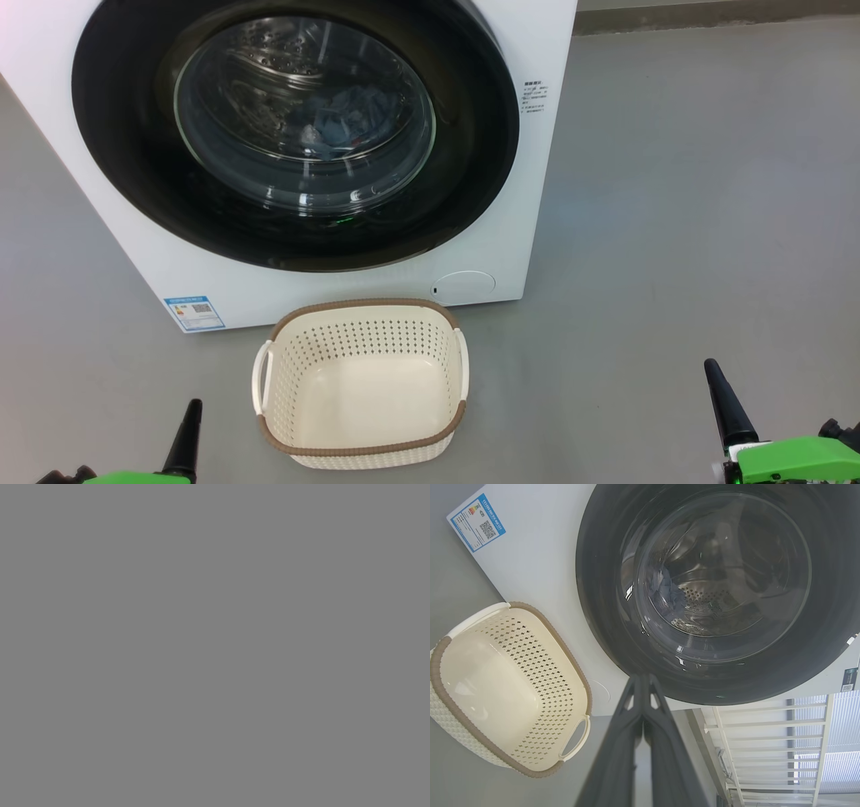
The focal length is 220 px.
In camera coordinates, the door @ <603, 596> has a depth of 379 millimeters.
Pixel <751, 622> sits 419 millimeters from the camera.
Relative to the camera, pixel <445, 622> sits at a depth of 387 millimeters.
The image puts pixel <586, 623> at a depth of 462 millimeters.
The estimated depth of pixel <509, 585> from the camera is 450 millimeters.
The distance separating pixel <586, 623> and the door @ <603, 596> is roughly 104 millimeters.
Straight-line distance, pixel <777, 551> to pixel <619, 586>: 261 millimeters.
